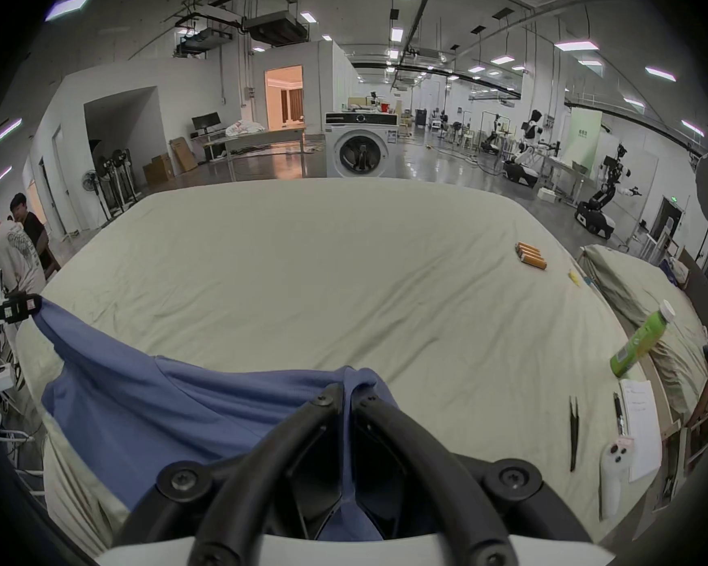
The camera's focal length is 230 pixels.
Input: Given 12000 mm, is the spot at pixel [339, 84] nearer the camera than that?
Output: yes
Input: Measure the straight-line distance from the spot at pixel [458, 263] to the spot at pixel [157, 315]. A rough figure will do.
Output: The distance separating the spot at pixel [458, 263] and the spot at pixel [157, 315] is roughly 619 mm.
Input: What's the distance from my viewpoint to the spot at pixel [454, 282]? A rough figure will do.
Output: The spot at pixel [454, 282] appears at a camera distance of 408 mm.
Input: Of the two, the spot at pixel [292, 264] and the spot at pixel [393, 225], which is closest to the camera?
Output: Comparing how far the spot at pixel [292, 264] and the spot at pixel [393, 225] are from the camera, the nearer is the spot at pixel [292, 264].
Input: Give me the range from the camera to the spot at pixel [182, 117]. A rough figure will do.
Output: The distance from the camera to the spot at pixel [182, 117] is 3476 mm.
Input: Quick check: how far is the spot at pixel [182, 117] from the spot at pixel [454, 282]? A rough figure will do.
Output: The Euclidean distance from the spot at pixel [182, 117] to the spot at pixel [454, 282] measures 6530 mm.
